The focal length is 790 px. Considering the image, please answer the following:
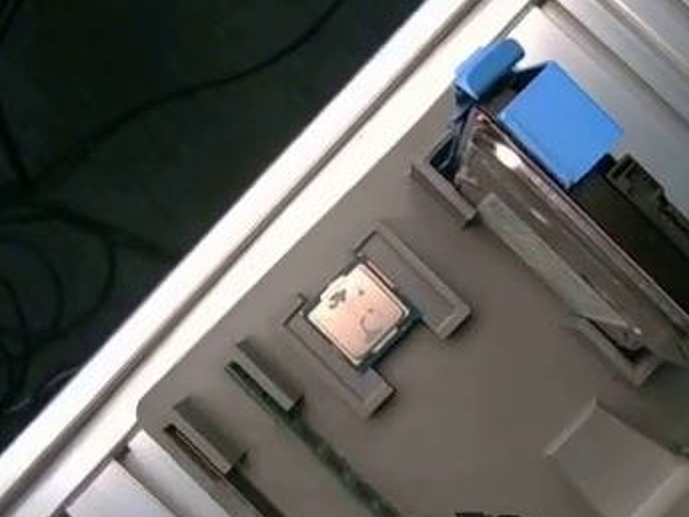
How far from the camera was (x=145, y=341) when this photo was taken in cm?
36.4

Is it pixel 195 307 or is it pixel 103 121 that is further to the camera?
pixel 103 121

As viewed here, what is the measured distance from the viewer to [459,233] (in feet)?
1.127

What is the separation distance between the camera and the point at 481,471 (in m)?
0.341

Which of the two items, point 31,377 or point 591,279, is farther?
point 31,377

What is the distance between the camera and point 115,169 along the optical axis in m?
1.218

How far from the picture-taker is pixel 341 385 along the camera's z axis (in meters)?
0.337

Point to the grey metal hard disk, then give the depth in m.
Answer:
[633,239], 0.195 m

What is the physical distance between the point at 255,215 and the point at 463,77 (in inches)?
7.23

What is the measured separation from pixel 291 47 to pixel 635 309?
1047 millimetres

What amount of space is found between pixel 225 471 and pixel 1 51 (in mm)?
1095

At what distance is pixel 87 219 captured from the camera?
122.2 centimetres

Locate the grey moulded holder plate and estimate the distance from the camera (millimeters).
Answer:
(493,397), 341 millimeters

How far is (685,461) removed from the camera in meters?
0.206

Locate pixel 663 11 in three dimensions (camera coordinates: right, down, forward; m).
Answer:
(0.146, -0.113, 0.346)

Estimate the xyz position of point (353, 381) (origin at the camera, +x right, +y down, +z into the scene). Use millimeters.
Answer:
(5, 52, 340)

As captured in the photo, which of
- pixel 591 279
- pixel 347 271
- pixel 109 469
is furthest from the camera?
pixel 109 469

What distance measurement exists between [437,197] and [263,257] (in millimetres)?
83

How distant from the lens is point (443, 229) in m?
0.344
